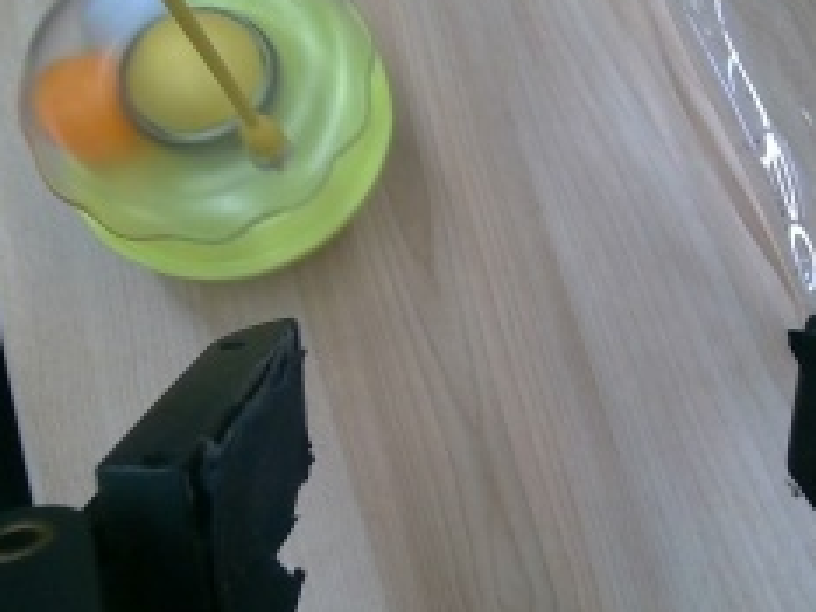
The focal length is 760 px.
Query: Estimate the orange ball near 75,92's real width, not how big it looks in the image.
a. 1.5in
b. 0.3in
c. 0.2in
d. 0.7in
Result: d
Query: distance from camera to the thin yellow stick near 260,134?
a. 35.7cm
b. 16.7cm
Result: b
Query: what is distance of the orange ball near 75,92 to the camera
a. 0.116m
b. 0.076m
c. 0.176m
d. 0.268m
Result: c
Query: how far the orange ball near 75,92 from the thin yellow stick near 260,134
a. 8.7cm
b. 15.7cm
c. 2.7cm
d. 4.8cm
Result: d
